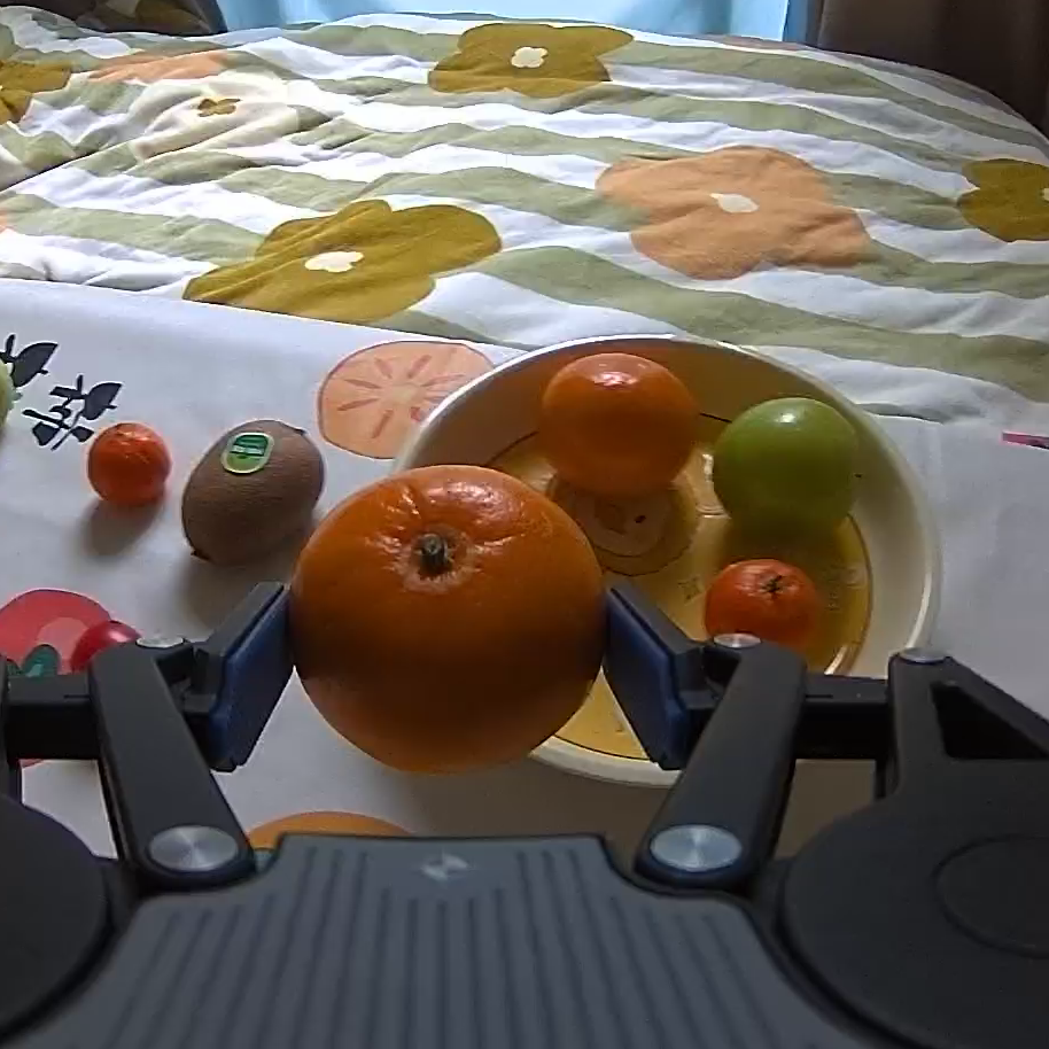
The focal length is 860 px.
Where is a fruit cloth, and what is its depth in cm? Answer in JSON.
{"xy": [1039, 520], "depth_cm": 29.7}
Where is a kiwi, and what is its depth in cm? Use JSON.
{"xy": [253, 491], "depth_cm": 31.4}
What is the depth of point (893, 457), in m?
0.29
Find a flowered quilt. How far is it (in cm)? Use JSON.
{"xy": [430, 176], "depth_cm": 92.8}
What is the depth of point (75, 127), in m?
1.14
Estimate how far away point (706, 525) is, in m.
0.31
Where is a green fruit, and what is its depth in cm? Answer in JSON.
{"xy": [786, 468], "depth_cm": 28.1}
